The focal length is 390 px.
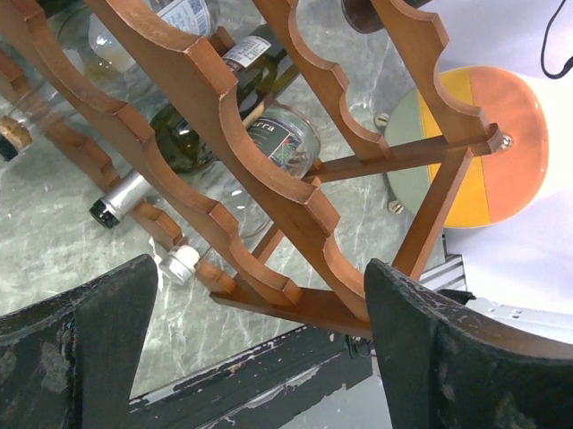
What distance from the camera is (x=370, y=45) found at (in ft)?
2.259

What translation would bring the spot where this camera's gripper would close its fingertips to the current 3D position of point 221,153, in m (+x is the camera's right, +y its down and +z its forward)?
(-0.026, -0.052, 0.064)

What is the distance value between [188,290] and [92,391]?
354 mm

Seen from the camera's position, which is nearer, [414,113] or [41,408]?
[41,408]

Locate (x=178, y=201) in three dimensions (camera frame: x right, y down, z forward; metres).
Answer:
(-0.084, -0.010, 0.298)

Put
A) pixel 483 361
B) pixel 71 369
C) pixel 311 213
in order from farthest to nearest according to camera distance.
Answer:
pixel 311 213, pixel 71 369, pixel 483 361

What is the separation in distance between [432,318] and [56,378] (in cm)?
8.3

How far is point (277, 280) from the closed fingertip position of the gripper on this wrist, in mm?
195

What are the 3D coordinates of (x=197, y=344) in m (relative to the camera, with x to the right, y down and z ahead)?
(-0.103, 0.151, 0.443)

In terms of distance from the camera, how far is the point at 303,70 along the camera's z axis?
406 mm

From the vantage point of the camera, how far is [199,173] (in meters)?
0.408

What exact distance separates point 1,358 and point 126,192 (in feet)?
1.035

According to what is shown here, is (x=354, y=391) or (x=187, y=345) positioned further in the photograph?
(x=354, y=391)

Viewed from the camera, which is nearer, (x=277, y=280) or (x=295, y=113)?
(x=277, y=280)

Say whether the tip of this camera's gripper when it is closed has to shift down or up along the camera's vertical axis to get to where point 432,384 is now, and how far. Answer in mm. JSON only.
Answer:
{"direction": "down", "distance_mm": 18}

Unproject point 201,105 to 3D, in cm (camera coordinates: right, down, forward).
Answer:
(-4.2, -5.4, 19.1)

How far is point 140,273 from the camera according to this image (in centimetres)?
12.8

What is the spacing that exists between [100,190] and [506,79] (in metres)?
0.515

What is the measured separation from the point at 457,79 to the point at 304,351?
44.2 cm

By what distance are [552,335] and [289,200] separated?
0.409 m

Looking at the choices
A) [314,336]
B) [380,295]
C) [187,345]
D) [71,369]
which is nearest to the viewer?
[71,369]

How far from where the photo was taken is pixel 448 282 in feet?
2.648

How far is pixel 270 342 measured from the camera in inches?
20.10

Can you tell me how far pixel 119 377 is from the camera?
0.112 metres

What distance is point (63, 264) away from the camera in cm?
36.0

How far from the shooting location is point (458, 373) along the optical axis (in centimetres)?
7.2

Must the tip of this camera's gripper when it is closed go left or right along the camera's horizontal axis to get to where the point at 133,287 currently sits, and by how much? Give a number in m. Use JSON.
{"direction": "left", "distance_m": 0.039}
